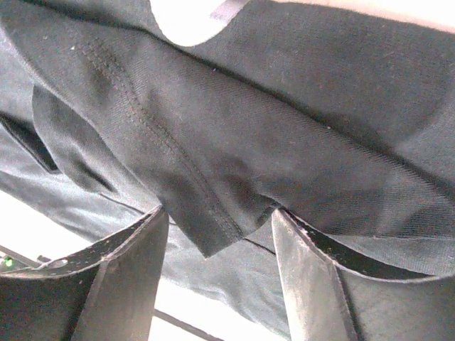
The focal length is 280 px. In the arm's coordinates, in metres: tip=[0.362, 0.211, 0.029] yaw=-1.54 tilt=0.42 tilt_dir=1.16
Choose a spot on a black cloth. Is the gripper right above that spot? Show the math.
Black cloth: pixel (207, 227)
Going straight down, the gripper lands at: (220, 210)
Gap right in the image: about -0.003 m
Gap up in the image: about -0.005 m
Image right, in the arm's axes = (cos(yaw), sin(yaw)) = (cos(-1.54), sin(-1.54)) = (0.031, -1.000)
Image up, in the arm's axes = (-sin(yaw), cos(yaw)) = (1.000, 0.031)
Move = gap right * image right + gap up * image up = -0.003 * (0.031, -1.000) + (-0.005) * (1.000, 0.031) = (-0.005, 0.003) m
Target = tip + move = (0.362, 0.211) + (-0.005, 0.003) = (0.357, 0.214) m
Length of the move = sqrt((-0.005)^2 + 0.003^2) = 0.006 m
Lined up (within 0.02 m)? 0.006 < 0.02, so yes
